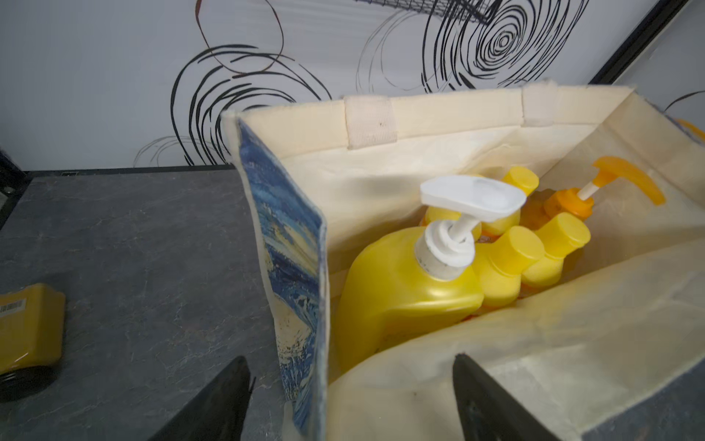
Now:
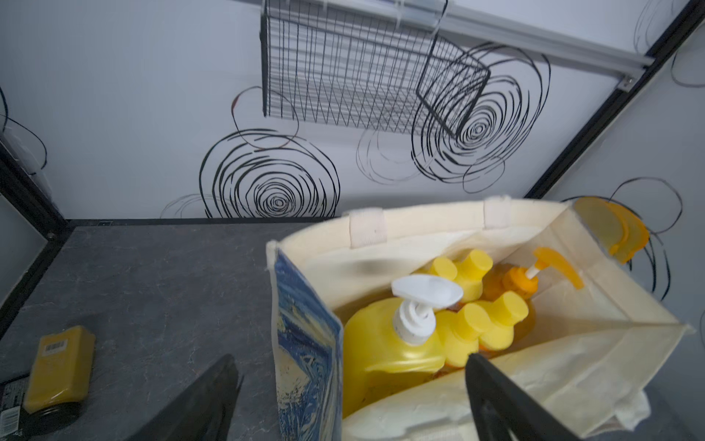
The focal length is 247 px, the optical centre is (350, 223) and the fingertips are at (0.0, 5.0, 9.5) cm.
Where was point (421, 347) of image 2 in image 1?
[454, 283]
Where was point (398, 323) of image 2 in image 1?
[423, 253]
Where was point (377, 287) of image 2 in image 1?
[387, 216]
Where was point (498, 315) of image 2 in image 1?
[549, 242]
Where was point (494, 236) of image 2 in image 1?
[535, 138]
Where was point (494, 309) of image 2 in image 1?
[544, 235]
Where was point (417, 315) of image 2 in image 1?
[451, 239]
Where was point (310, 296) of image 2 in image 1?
[289, 194]
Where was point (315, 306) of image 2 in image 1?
[298, 210]
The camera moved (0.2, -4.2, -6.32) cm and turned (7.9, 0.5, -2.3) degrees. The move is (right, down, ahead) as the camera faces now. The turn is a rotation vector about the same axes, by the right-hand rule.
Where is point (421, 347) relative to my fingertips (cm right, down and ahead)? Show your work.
Same point in image 1: (454, 283)
Lens distortion: small
With the camera's turn undone = (454, 283) rotated by (-7.9, -0.5, 2.3) degrees = (453, 325)
Parallax in x = 453 - 421 = 32 px
Pixels from centre = 453 - 350 = 103 px
Depth = (focal length * move right - pixels from centre * move ahead) / parallax = (247 * 0.2 - 103 * (-6.32)) / 32 = (49.4 - (-650.96)) / 32 = 700.36 / 32 = 21.9 cm
Right of the camera ≈ 6.4 cm
Down from the camera ≈ 10.4 cm
Offset = (right, down, depth) - fingertips = (6.4, 10.4, 21.9) - (0.0, 5.0, 9.5) = (6.4, 5.4, 12.4) cm
Is that point where the fingertips would close? no
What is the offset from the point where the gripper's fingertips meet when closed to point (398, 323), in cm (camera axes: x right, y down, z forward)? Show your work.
Same point in image 1: (423, 253)
Lens distortion: small, but non-square pixels can throw off triangulation
Depth ≈ 22.3 cm
Right of the camera ≈ 4.4 cm
Down from the camera ≈ 8.5 cm
Offset = (right, down, depth) - fingertips = (4.4, 8.5, 22.3) - (0.0, 5.0, 9.5) = (4.4, 3.5, 12.8) cm
Is that point where the fingertips would close? no
